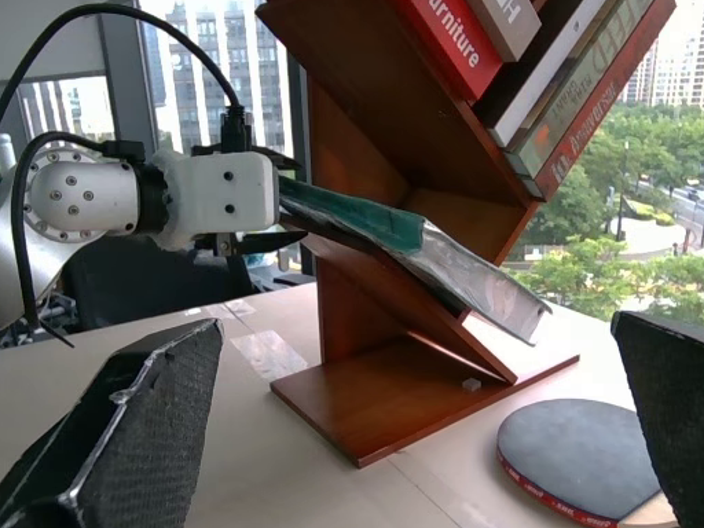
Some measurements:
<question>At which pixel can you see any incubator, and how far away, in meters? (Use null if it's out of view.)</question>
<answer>null</answer>
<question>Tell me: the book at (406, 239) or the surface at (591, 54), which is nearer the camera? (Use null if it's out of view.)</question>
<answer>The book at (406, 239).</answer>
